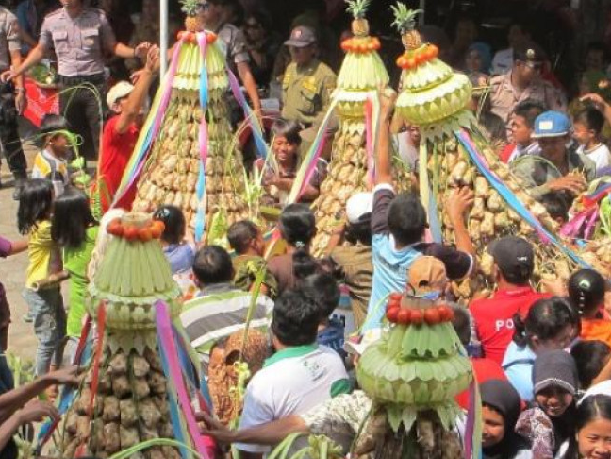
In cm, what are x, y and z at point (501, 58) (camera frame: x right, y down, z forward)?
(159, -139, 1913)

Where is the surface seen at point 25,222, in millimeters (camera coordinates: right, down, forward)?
(-1505, -38, 12679)

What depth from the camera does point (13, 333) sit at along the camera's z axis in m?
15.1

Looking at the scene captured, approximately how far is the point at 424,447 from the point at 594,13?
14.1 m

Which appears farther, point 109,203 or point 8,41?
point 8,41

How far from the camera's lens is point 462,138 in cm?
1031

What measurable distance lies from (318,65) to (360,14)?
654cm

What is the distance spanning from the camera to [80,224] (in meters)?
12.2

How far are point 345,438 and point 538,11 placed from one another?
1407 centimetres

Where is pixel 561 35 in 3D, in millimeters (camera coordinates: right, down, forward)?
(2258, -1709, 20773)

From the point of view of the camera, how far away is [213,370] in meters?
9.30

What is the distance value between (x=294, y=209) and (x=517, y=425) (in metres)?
2.89

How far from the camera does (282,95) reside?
18.9 meters

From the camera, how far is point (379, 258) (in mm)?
10159

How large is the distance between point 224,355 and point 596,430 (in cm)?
192

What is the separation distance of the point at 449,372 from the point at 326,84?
438 inches

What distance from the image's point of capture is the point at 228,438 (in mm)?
7958

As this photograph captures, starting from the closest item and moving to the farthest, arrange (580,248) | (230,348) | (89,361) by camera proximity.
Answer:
(89,361), (230,348), (580,248)

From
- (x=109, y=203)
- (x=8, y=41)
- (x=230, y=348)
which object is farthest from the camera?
(x=8, y=41)

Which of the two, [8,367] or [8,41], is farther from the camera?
[8,41]

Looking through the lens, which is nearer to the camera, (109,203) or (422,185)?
(422,185)

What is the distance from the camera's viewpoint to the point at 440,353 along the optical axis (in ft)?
21.9

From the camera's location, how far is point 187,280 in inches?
434
